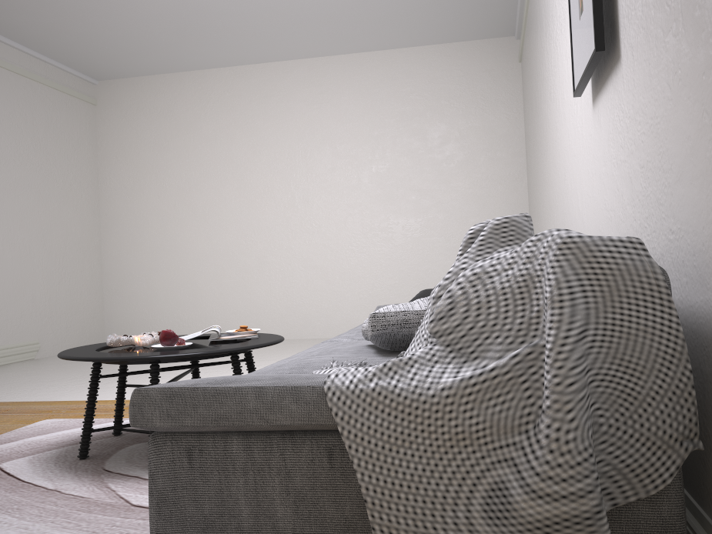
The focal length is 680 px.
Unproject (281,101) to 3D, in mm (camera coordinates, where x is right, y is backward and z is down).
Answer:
(-863, -7880, -1917)

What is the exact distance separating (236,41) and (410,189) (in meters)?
2.43

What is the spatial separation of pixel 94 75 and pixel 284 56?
7.60 ft

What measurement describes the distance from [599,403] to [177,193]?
7.44m

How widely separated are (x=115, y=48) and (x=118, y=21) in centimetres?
77

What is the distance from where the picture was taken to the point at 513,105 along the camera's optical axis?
7.36 m

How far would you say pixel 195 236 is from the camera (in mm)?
8092

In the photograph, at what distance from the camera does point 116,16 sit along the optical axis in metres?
6.36

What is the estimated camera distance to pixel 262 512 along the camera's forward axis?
1.40m

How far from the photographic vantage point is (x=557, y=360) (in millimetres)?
1183

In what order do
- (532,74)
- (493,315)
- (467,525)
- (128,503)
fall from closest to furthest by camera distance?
1. (467,525)
2. (493,315)
3. (128,503)
4. (532,74)

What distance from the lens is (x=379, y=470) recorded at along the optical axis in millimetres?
1284

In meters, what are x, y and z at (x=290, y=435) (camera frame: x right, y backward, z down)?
(-0.13, -1.40, 0.34)

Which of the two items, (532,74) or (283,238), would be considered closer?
(532,74)

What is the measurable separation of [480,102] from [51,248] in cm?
491

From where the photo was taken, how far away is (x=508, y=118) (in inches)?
290

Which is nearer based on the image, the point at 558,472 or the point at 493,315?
the point at 558,472

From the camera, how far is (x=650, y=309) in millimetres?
1236

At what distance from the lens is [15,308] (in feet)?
22.4

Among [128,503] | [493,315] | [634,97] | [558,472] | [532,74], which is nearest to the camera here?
[558,472]

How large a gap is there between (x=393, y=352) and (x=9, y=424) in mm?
2515

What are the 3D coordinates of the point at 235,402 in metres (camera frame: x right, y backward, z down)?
(-0.24, -1.37, 0.27)

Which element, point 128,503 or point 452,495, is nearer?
point 452,495
